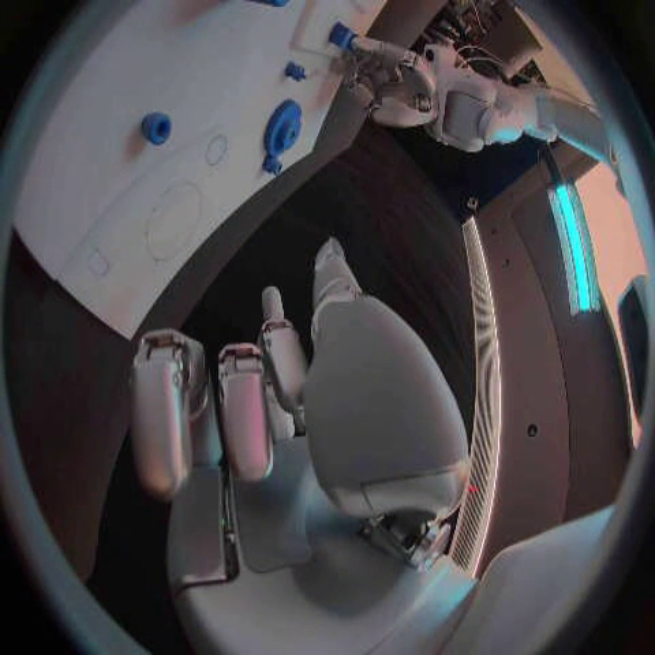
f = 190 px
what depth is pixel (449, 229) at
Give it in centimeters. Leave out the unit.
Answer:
153.1
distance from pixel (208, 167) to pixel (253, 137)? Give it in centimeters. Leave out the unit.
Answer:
6.2
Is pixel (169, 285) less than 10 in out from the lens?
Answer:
Yes.
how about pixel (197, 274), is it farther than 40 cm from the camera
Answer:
No.
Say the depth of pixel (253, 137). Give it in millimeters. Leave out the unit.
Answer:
151
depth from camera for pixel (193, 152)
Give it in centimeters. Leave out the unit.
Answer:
9.9
